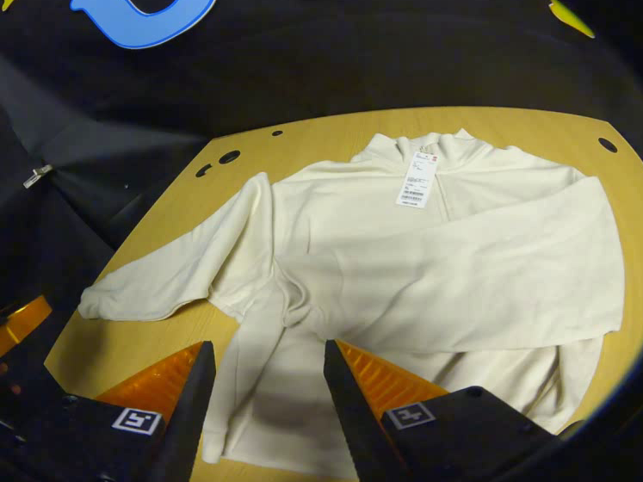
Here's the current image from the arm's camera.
* **more distant: the surface at (252, 381) or the surface at (152, 383):** The surface at (252, 381).
* **the surface at (122, 265) depth (from camera):** 17 inches.
* **more distant: the surface at (124, 405) or the surface at (334, 70):** The surface at (334, 70).
* **the surface at (411, 120) camera distance:** 20 inches.
* **the surface at (254, 203) depth (from camera):** 16 inches.
